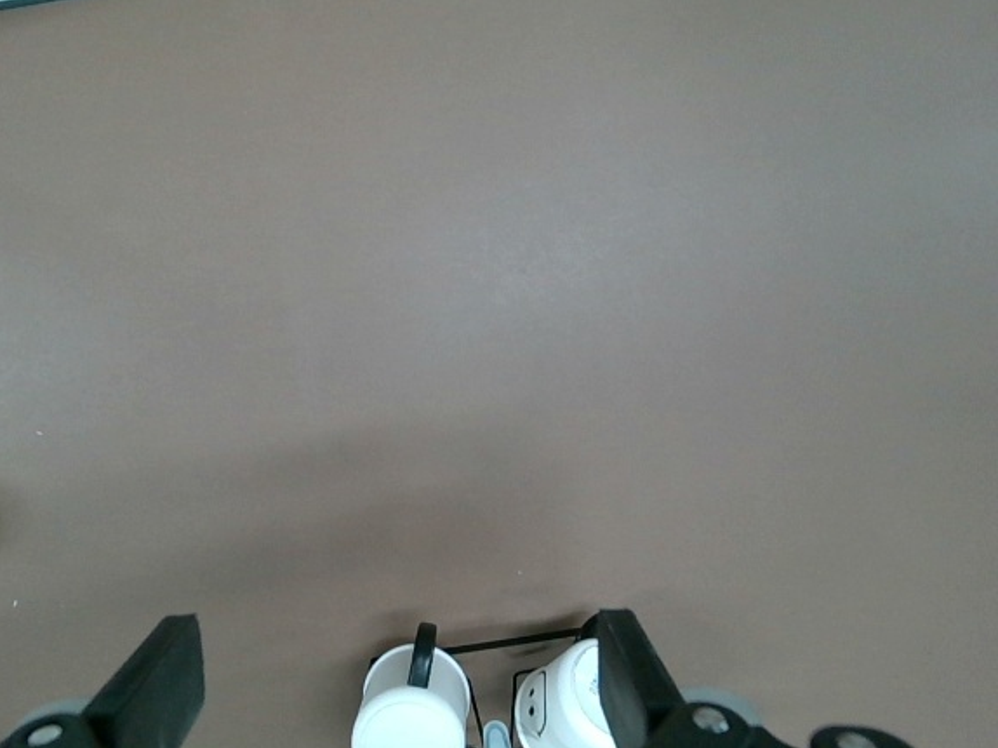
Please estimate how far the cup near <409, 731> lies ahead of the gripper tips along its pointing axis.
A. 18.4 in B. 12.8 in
B
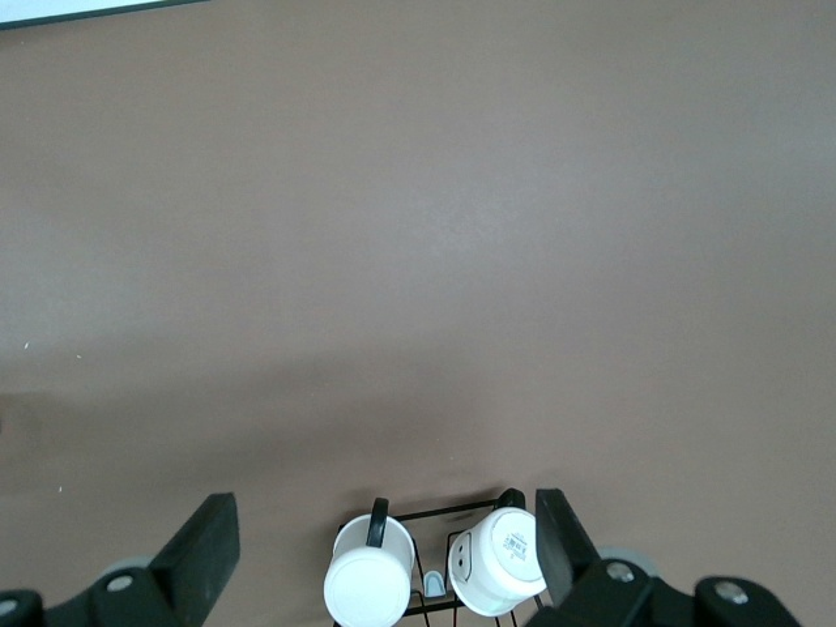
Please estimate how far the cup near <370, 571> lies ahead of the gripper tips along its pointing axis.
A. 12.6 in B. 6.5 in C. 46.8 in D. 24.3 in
A
